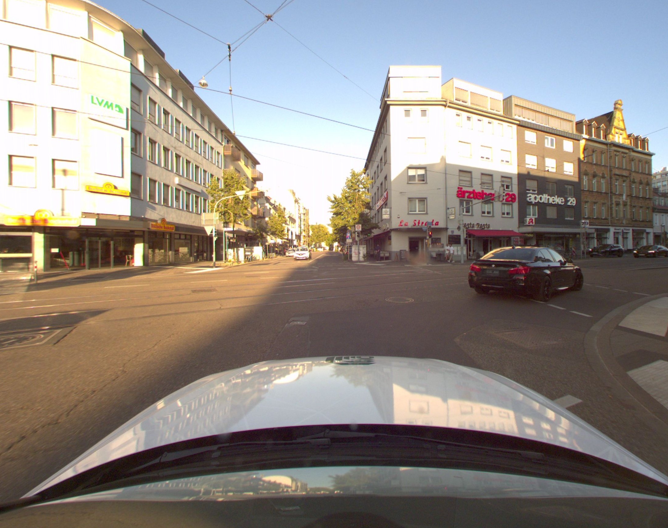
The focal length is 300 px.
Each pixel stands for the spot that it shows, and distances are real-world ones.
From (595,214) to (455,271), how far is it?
3905 cm

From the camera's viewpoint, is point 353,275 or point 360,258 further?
point 360,258

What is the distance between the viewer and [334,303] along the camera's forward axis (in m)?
7.73

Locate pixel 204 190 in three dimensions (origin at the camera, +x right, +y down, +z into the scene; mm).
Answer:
(-13714, -7813, 31847)

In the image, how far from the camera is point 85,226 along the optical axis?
1773cm

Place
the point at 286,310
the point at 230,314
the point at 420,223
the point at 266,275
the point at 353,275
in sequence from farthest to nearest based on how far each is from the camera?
1. the point at 420,223
2. the point at 266,275
3. the point at 353,275
4. the point at 286,310
5. the point at 230,314

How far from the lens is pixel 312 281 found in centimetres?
1271

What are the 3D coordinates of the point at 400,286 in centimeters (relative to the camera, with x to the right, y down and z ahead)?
(242, 80, 1069)

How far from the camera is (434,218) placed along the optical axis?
1164 inches

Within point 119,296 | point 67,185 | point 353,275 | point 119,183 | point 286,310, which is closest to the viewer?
point 286,310

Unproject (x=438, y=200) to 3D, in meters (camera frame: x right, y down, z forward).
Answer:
(10.69, -6.37, 29.43)

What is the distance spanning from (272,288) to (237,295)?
1847mm

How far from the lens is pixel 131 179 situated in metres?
21.0

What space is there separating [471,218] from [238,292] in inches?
1111

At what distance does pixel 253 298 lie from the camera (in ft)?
29.2

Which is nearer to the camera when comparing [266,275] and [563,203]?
[266,275]

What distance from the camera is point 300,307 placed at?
24.1ft

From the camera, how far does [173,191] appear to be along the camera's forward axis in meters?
26.1

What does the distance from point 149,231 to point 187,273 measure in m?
5.79

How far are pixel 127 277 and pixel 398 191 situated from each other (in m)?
23.3

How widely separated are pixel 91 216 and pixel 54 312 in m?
15.0

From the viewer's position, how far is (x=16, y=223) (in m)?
16.2

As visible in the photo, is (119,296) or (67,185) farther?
(67,185)
